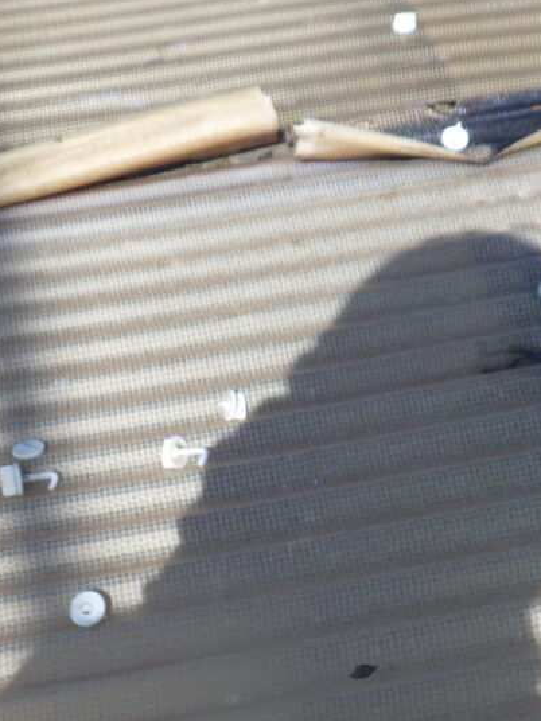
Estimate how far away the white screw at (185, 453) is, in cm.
66.3
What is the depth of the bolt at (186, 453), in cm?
66.3
